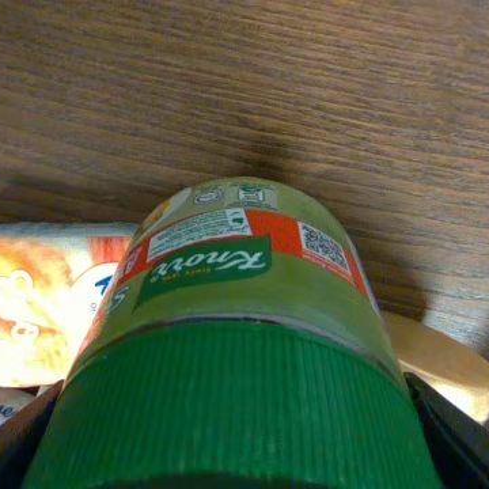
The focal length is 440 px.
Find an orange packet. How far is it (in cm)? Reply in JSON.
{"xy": [14, 277], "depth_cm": 13.7}
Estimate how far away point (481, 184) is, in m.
0.149
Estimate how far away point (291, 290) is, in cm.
7.4
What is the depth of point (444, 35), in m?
0.139
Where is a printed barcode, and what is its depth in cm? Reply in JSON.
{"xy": [318, 243], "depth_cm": 9.1}
